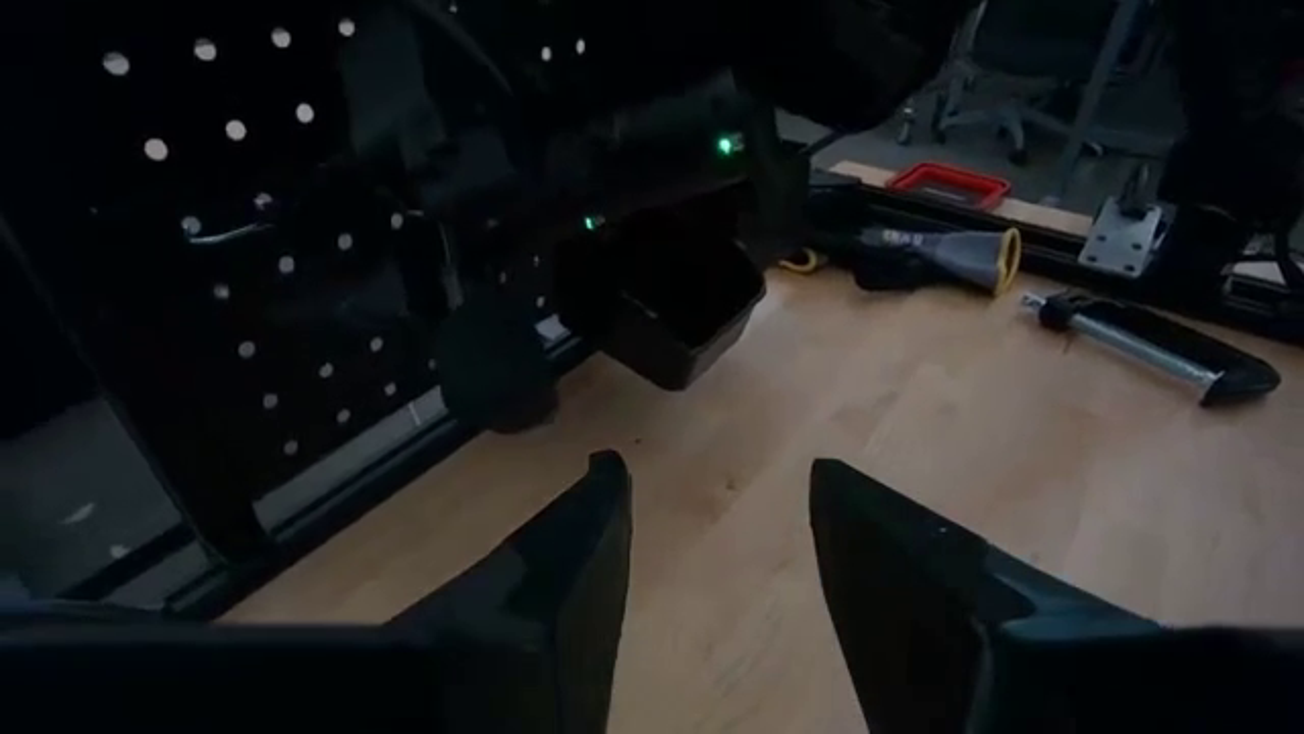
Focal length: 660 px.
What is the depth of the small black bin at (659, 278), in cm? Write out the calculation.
True span ≈ 11.3 cm
Edges: (586, 335), (745, 253)
Span in pixels = √((745 - 586)² + (335 - 253)²) = 179 px
Depth = focal length × true span / span in pixels = 660 × 11.3 / 179 = 41.7 cm
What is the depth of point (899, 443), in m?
0.45
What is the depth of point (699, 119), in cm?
24.0
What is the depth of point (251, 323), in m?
0.32
